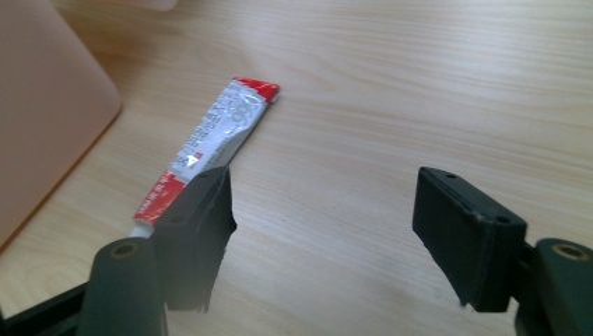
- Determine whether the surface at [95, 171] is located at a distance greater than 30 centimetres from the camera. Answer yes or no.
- no
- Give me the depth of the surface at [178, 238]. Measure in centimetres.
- about 6.8 centimetres
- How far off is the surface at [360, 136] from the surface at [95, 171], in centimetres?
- about 16.5 centimetres
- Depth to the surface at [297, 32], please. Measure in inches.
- about 9.4 inches
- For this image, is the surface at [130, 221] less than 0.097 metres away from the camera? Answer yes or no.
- no
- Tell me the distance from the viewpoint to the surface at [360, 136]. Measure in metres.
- about 0.181 metres
